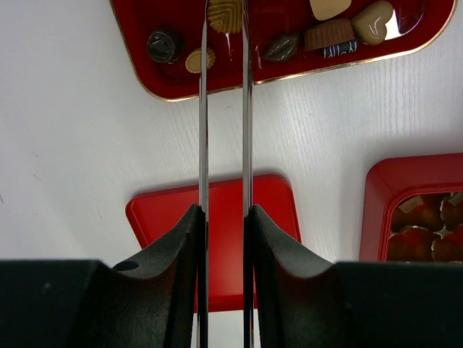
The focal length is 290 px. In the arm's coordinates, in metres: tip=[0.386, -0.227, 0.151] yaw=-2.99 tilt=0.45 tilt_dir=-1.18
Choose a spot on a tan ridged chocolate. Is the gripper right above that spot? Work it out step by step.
Tan ridged chocolate: at (335, 32)
Going straight down, the gripper lands at: (243, 135)
Gap right in the picture ≈ 0.066 m
Gap up in the picture ≈ 0.088 m
Picture right, in the arm's axes = (cos(yaw), sin(yaw)) = (cos(-2.99), sin(-2.99)) = (-0.989, -0.151)
Picture up, in the arm's axes = (-sin(yaw), cos(yaw)) = (0.151, -0.989)
Move = gap right × picture right + gap up × picture up = 0.066 × (-0.989, -0.151) + 0.088 × (0.151, -0.989) = (-0.052, -0.097) m
Goal = tip + move = (0.386, -0.227) + (-0.052, -0.097) = (0.334, -0.324) m
Length of the move = √((-0.052)² + (-0.097)²) = 0.110 m
Lined up (within 0.02 m)? 0.110 ≥ 0.02, so no
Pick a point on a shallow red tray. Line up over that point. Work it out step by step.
Shallow red tray: at (396, 179)
Going straight down, the gripper lands at: (243, 135)
Gap right in the picture ≈ 0.129 m
Gap up in the picture ≈ -0.021 m
Picture right, in the arm's axes = (cos(yaw), sin(yaw)) = (cos(-2.99), sin(-2.99)) = (-0.989, -0.151)
Picture up, in the arm's axes = (-sin(yaw), cos(yaw)) = (0.151, -0.989)
Move = gap right × picture right + gap up × picture up = 0.129 × (-0.989, -0.151) + (-0.021) × (0.151, -0.989) = (-0.131, 0.001) m
Goal = tip + move = (0.386, -0.227) + (-0.131, 0.001) = (0.255, -0.226) m
Length of the move = √((-0.131)² + 0.001²) = 0.131 m
Already lined up (within 0.02 m)? 0.131 ≥ 0.02, so no
